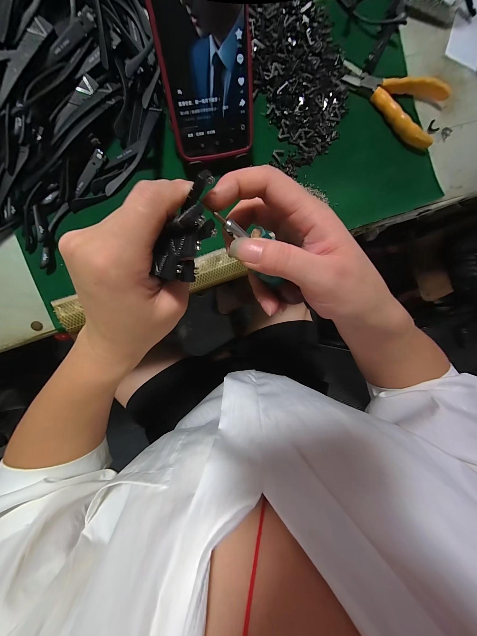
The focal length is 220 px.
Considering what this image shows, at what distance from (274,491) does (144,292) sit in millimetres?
172

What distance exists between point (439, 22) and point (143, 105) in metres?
0.414

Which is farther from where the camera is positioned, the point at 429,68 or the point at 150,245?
the point at 429,68

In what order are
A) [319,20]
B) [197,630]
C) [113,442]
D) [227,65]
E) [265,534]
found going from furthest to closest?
[113,442] → [319,20] → [227,65] → [265,534] → [197,630]

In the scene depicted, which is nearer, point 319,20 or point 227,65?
point 227,65

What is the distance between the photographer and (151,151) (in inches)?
9.70

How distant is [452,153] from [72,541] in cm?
61.7

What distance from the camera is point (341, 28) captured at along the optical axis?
0.905 ft

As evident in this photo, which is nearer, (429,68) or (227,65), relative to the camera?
(227,65)

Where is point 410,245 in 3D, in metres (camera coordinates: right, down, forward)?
(0.607, -0.254, 0.777)

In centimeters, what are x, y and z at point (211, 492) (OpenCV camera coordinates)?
(-2.0, 12.8, 16.1)

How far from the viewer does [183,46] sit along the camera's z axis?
0.182m

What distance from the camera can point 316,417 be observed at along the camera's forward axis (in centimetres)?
20.9

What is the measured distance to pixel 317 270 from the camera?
12.6 centimetres

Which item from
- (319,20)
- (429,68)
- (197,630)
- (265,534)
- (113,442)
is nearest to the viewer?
(197,630)

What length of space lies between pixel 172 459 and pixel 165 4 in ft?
1.211

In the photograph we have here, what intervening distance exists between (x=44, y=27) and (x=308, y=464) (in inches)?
17.21

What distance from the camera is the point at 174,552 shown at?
142mm

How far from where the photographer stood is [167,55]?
182 mm

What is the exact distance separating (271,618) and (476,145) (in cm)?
55.4

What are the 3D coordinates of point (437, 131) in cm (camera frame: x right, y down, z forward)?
(27.6, -25.8, 30.6)

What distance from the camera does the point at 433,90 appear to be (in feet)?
0.939

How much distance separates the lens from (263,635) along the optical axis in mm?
119
